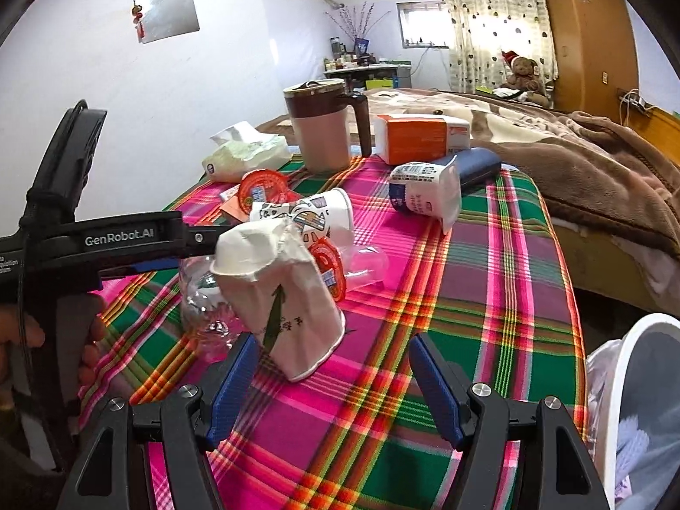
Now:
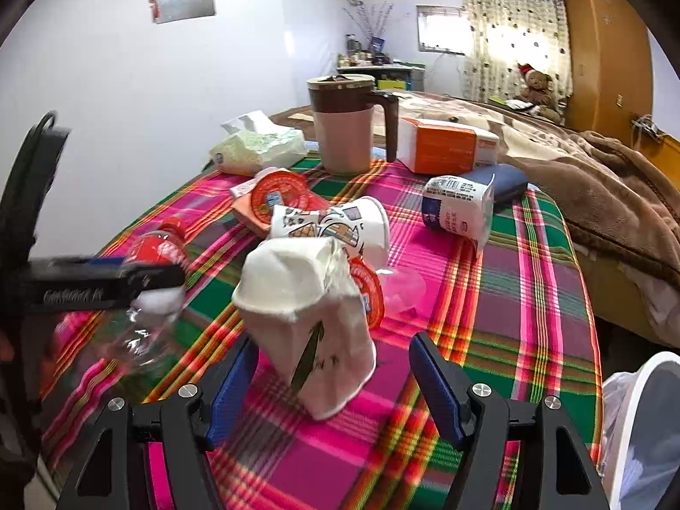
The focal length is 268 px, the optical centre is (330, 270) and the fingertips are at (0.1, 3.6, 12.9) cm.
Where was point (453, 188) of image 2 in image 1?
[416, 172]
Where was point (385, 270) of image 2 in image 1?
[347, 247]
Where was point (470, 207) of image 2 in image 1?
[432, 188]
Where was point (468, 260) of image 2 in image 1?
[436, 237]
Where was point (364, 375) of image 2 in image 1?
[332, 340]
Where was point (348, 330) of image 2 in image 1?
[304, 292]
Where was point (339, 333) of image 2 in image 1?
[297, 295]
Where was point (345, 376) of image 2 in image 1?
[311, 338]
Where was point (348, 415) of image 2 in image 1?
[321, 377]
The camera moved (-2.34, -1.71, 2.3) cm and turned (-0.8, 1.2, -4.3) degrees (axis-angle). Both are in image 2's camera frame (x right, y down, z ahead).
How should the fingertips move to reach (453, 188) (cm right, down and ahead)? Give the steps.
Same point in image 1: (416, 172)
Lens distortion: too large to triangulate
Depth by eye ~ 19.8 cm
Right of the camera ~ 10.2 cm
Down from the camera ~ -6.8 cm
Offset = (right, down, depth) - fingertips = (10.2, -6.8, 19.8) - (0.1, 3.6, 12.9) = (10.1, -10.4, 6.9) cm
Is that point where the fingertips would close? no
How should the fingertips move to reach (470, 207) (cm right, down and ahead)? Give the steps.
Same point in image 1: (432, 188)
Lens distortion: too large to triangulate
Depth by eye ~ 18.6 cm
Right of the camera ~ 11.0 cm
Down from the camera ~ -4.9 cm
Offset = (right, down, depth) - fingertips = (11.0, -4.9, 18.6) - (0.1, 3.6, 12.9) = (10.9, -8.5, 5.7) cm
Is that point where the fingertips would close? no
